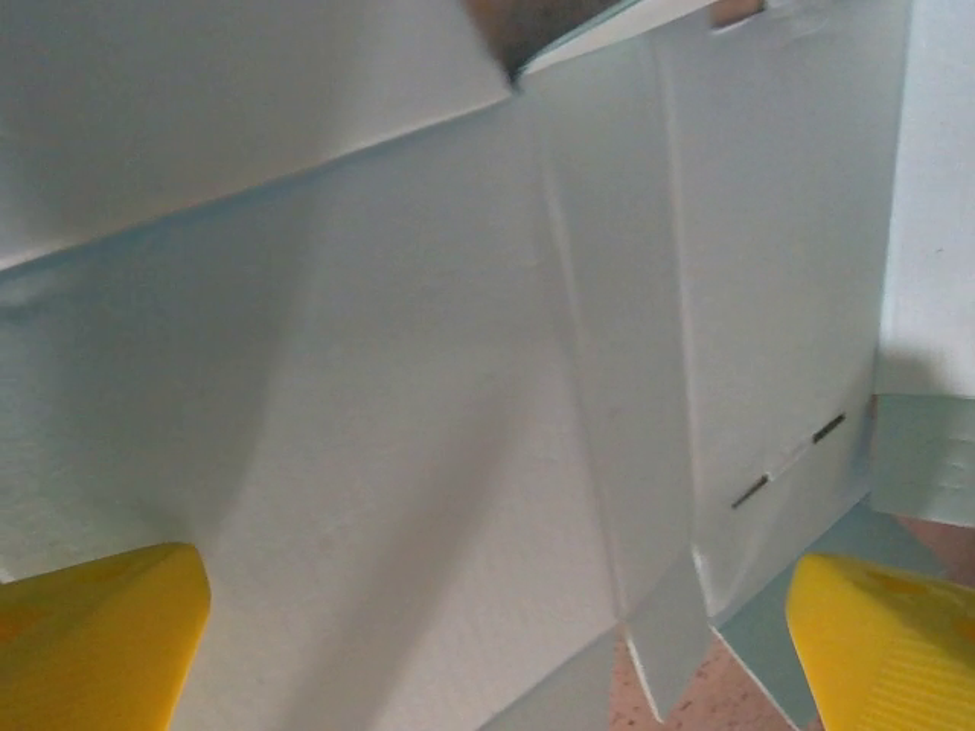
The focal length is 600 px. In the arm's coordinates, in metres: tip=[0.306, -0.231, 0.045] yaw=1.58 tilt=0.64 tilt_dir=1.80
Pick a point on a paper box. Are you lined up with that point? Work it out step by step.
Paper box: pixel (485, 372)
Spot straight below the gripper: (394, 486)
Gap right in the picture ~ 0.022 m
Gap up in the picture ~ 0.020 m
Picture right, in the arm's axes = (cos(yaw), sin(yaw)) = (cos(1.58), sin(1.58)) = (-0.009, 1.000)
Picture up, in the arm's axes = (-sin(yaw), cos(yaw)) = (-1.000, -0.009)
Move = gap right * picture right + gap up * picture up = 0.022 * (-0.009, 1.000) + 0.020 * (-1.000, -0.009) = (-0.020, 0.022) m
New position = tip + move = (0.306, -0.231) + (-0.020, 0.022) = (0.286, -0.209) m
Length of the move = sqrt((-0.020)**2 + 0.022**2) = 0.030 m
Lined up (within 0.02 m)? 0.030 >= 0.02, so no
